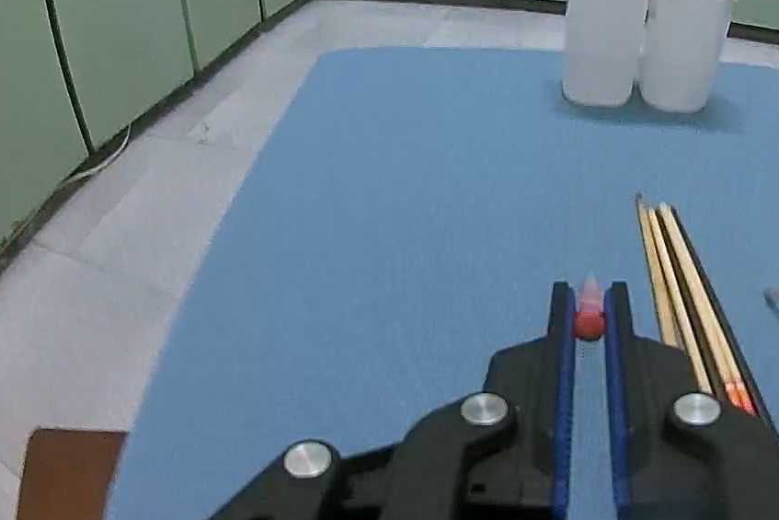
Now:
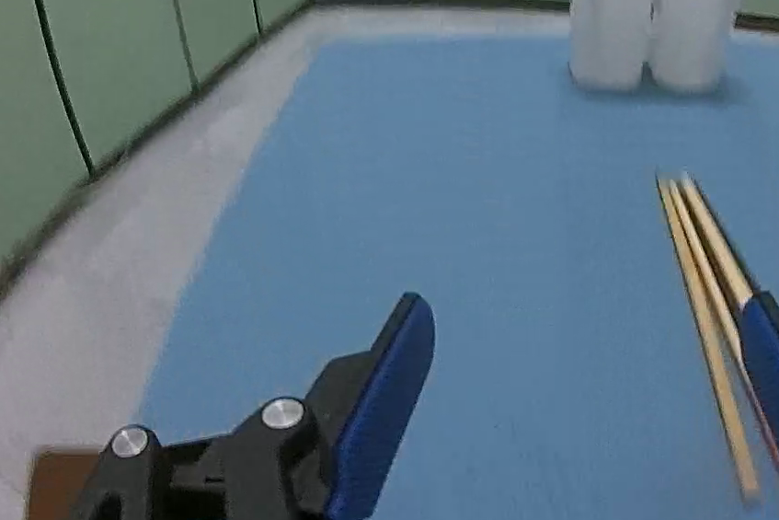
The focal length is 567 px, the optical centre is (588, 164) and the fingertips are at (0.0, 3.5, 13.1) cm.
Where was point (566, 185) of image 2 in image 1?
[549, 202]
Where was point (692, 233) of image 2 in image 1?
[665, 256]
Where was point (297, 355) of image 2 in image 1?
[287, 352]
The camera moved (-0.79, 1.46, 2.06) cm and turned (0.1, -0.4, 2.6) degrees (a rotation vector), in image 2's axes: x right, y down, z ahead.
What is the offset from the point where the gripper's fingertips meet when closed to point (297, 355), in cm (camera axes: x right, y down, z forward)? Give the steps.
Match in image 1: (287, 352)
Lens distortion: too large to triangulate
Depth ~ 24.7 cm
Right of the camera ~ -14.7 cm
Down from the camera ~ 9.7 cm
Offset = (right, down, depth) - fingertips = (-14.7, 9.7, 24.7) - (0.0, 3.5, 13.1) = (-14.7, 6.2, 11.6) cm
Would the fingertips close on that exact spot? no
